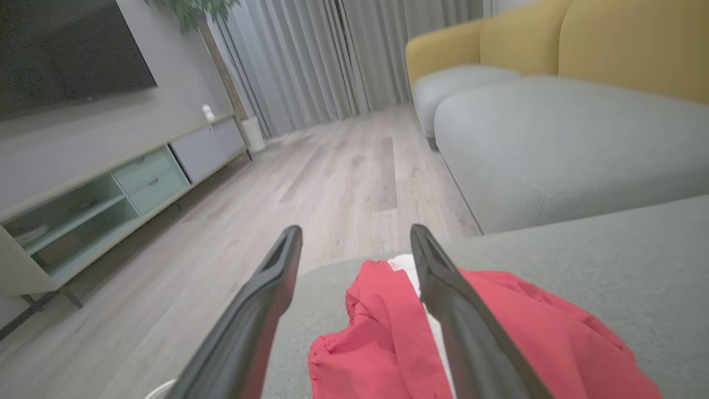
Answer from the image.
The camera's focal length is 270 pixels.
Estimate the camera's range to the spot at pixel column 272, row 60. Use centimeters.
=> Approx. 320.3 cm.
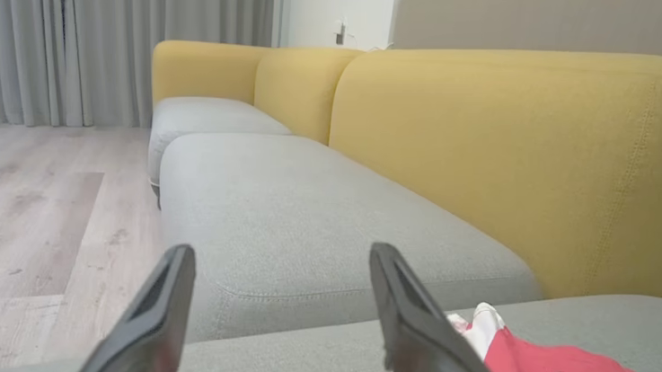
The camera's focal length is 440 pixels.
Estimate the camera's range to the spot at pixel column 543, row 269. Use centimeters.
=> Approx. 78.6 cm.
